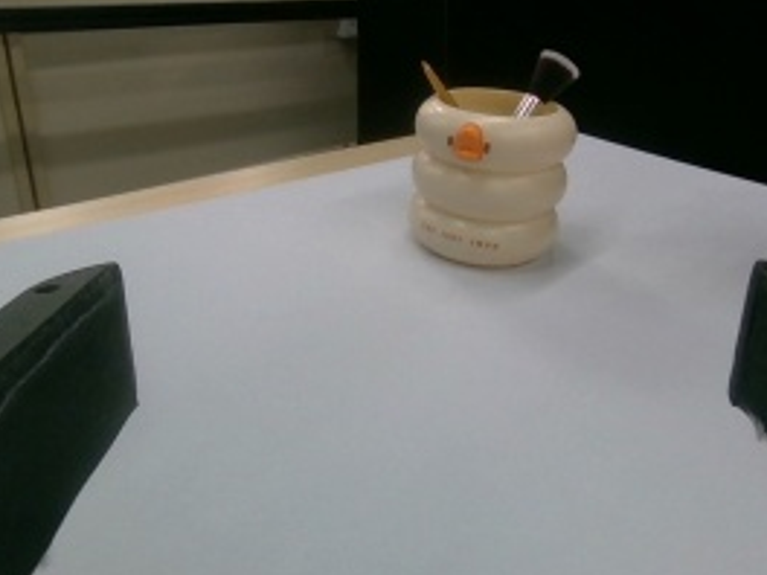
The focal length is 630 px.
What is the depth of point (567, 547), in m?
0.221
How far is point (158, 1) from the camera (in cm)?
117.0
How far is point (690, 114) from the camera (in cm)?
108.3
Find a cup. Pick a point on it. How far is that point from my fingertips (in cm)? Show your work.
Where the fingertips would meet: at (420, 286), depth: about 11.4 cm
Cup: at (486, 161), depth: about 37.2 cm
Forward = object depth - fingertip depth = 37.2 - 11.4 = 25.8 cm
Right of the fingertips: about 6.1 cm
Down from the fingertips: about -5.7 cm
Total distance = sqrt(forward^2 + right^2 + down^2) = sqrt(25.8^2 + 6.1^2 + (-5.7)^2) = 27.1 cm
